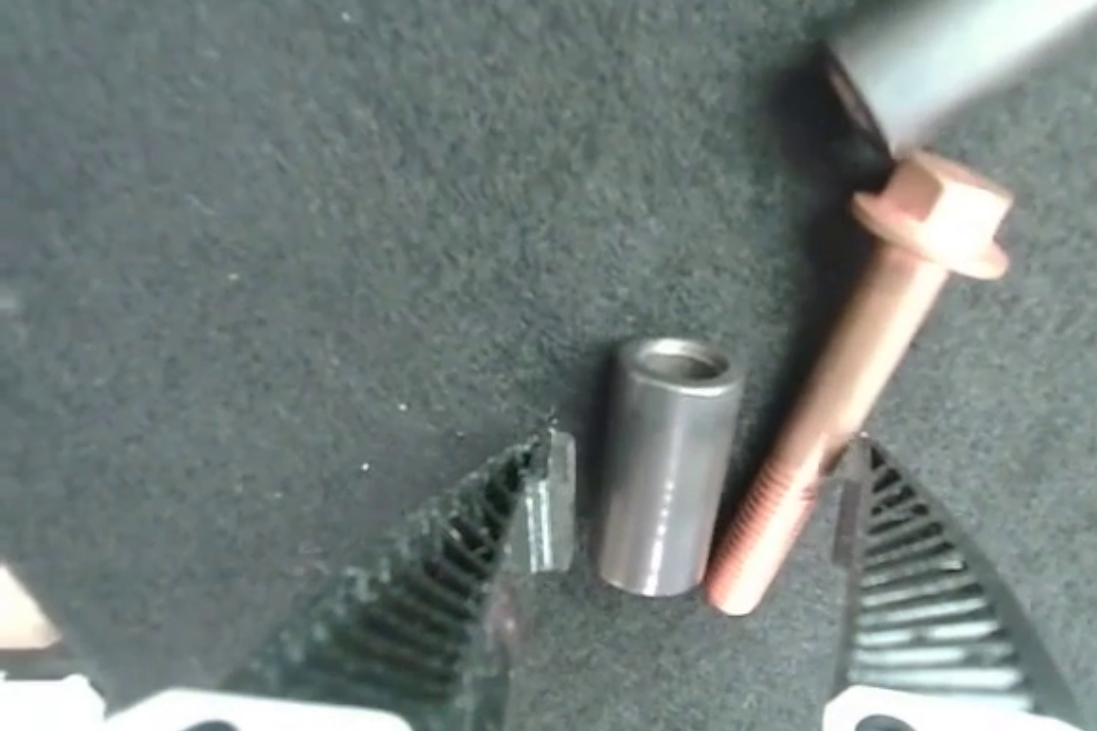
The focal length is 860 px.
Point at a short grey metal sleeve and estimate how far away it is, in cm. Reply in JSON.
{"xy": [669, 466], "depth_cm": 12.8}
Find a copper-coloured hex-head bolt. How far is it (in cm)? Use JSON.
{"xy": [861, 387], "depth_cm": 12.9}
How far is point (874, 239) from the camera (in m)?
0.13
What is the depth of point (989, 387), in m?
0.14
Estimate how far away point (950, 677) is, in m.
0.09
